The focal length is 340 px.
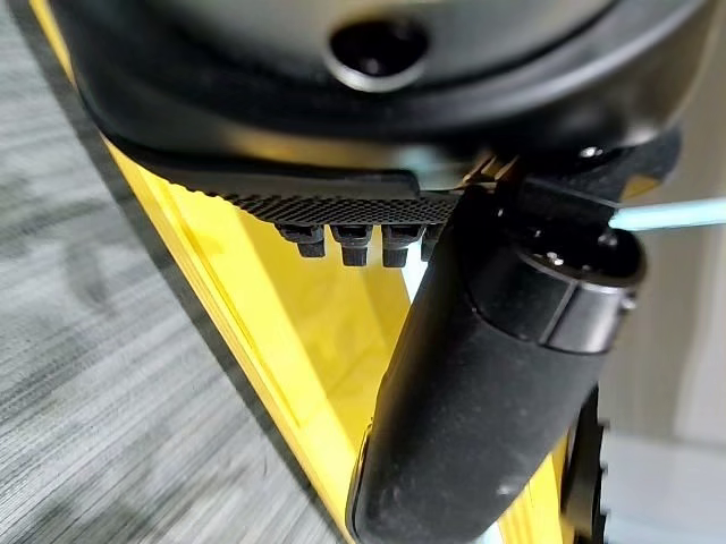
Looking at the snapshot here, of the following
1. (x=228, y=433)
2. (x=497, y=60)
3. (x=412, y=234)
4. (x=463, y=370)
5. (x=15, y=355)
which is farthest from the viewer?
(x=228, y=433)

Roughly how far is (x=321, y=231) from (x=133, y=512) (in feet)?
2.257

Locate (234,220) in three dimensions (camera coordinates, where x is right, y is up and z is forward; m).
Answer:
(-0.216, 0.097, 0.511)

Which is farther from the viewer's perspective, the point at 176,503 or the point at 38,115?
the point at 176,503

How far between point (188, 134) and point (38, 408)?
63.8 centimetres

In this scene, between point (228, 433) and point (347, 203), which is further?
point (228, 433)

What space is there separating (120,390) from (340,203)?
0.643 metres

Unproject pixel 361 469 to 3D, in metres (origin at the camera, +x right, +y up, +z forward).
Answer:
(-0.005, -0.050, 0.093)

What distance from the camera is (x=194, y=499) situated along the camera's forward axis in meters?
0.636

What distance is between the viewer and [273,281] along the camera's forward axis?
1.869 ft

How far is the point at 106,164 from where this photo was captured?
0.533 metres

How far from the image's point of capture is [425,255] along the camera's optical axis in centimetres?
16.2

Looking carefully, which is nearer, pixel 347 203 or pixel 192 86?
pixel 192 86

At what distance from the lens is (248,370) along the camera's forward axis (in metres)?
0.564

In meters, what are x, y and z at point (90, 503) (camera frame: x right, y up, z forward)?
(-0.436, -0.329, 0.512)

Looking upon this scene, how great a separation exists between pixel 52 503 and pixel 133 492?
4.17 inches

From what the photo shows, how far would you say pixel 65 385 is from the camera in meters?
0.494

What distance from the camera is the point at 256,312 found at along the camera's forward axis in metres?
0.545

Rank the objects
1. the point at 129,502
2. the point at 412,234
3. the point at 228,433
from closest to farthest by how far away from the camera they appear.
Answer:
the point at 412,234, the point at 129,502, the point at 228,433

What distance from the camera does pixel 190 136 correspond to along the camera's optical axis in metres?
0.053

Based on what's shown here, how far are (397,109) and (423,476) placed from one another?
74mm

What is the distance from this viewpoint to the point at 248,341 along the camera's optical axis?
0.537m

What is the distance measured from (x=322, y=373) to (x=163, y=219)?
0.372 metres
